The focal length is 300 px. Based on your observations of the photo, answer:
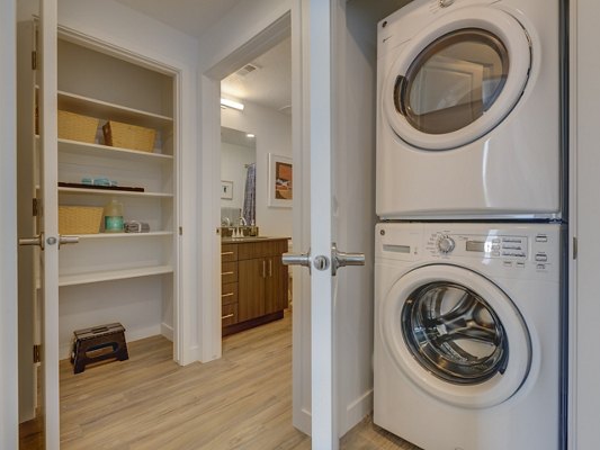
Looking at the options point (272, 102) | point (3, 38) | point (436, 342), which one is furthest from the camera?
point (272, 102)

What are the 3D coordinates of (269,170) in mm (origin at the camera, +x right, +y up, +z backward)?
(-370, 674, -3669)

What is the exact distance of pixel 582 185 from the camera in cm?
75

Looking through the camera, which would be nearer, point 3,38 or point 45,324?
point 3,38

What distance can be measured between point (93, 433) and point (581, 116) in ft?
7.25

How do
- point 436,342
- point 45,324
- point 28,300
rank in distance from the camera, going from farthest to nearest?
point 28,300 > point 436,342 > point 45,324

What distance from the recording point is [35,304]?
1.49 m

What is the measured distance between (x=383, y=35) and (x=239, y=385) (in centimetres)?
203

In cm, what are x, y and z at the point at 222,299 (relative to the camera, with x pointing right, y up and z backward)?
(-66, -64, -256)

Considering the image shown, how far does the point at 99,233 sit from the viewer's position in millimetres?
2147

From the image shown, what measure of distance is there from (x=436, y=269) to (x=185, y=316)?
5.71ft

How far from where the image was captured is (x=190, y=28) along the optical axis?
6.88 ft

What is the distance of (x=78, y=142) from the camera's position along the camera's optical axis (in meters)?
1.95

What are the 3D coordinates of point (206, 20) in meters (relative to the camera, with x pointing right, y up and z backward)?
(-0.63, 1.37, -2.01)

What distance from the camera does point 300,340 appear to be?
1.45m

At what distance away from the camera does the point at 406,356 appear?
1203 mm

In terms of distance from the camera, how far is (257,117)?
11.6 ft

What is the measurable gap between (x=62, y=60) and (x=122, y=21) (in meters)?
0.64

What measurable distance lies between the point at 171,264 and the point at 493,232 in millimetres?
2298

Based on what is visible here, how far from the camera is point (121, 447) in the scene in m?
1.32

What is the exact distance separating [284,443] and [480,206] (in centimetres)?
130

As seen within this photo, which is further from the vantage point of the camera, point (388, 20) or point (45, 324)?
point (388, 20)

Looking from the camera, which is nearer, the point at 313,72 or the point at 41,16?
the point at 313,72
